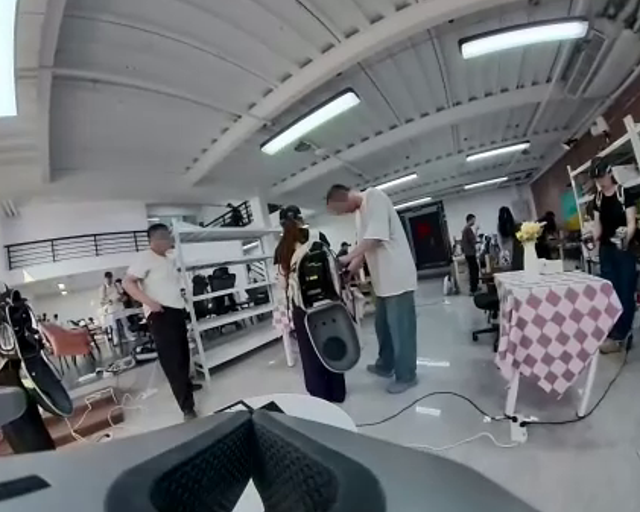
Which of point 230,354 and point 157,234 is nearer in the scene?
point 157,234

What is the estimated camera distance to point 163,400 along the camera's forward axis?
1.714 meters

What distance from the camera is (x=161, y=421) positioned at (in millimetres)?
1335

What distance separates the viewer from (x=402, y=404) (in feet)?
4.976

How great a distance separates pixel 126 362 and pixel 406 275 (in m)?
3.167

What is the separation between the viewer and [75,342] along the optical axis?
1983 mm

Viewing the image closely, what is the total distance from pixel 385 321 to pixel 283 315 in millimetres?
1070

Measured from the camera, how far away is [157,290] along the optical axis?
5.269 feet

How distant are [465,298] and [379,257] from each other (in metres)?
3.959

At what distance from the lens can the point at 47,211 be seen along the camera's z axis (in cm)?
433.5

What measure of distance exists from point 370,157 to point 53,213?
9.390 metres

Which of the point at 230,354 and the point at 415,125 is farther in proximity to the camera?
the point at 415,125

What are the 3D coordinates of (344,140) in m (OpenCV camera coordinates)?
(0.436, -1.830, 3.703)

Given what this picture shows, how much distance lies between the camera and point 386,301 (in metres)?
1.760

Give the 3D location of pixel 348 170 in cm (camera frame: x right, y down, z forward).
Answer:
(62.1, -173.5, 485.8)

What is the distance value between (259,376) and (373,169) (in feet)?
15.202

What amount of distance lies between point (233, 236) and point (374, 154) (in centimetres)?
297.5

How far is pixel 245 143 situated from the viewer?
3009mm

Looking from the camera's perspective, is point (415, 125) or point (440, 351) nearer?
point (440, 351)

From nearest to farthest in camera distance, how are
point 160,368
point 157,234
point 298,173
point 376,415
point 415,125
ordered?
point 376,415, point 157,234, point 160,368, point 415,125, point 298,173

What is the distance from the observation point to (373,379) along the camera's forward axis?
198.0 cm

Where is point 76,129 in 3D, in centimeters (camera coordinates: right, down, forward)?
(-218.3, -141.4, 138.3)

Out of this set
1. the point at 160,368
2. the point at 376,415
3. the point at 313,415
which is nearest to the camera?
the point at 313,415
